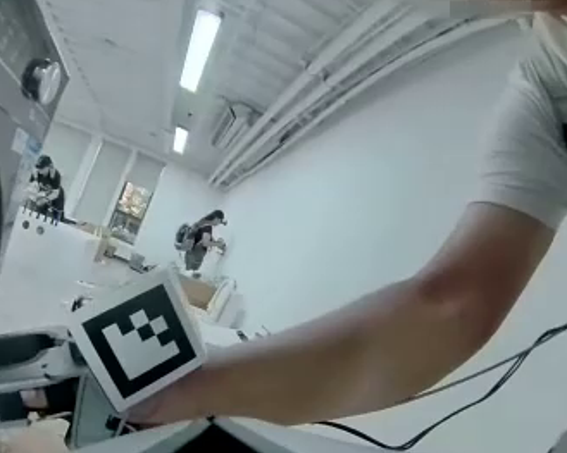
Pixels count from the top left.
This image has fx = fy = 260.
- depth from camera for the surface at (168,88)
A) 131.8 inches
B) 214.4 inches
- A
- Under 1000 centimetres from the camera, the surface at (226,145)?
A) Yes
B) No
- A
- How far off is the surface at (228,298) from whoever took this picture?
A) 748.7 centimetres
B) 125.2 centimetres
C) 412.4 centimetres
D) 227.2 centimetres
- D
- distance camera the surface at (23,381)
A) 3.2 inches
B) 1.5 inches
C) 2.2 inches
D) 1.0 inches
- A
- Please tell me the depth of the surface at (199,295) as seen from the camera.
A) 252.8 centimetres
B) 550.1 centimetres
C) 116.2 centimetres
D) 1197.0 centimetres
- A
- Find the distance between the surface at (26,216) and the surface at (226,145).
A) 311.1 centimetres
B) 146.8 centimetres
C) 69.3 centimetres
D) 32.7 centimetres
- A
